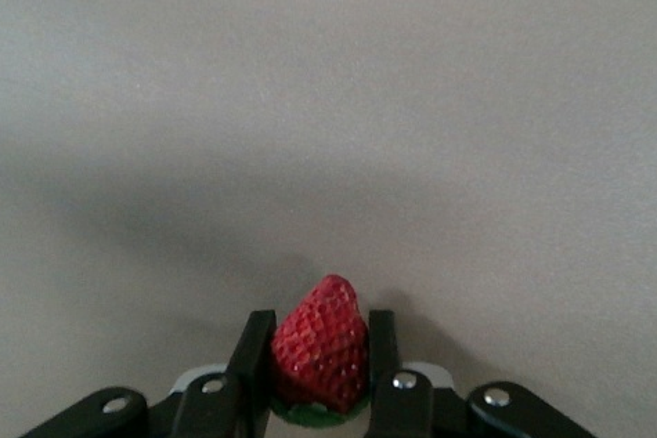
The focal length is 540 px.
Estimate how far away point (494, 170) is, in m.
0.169
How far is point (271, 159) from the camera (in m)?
0.190
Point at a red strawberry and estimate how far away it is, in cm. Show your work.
Pixel: (318, 344)
Edge pixels: (319, 283), (319, 402)
Apparent size = 402 - 283 = 119 px
True size: about 3.2 cm
Distance from the camera = focal length * true size / apparent size = 540 * 3.2 / 119 = 14.5 cm
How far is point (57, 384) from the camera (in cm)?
20.2
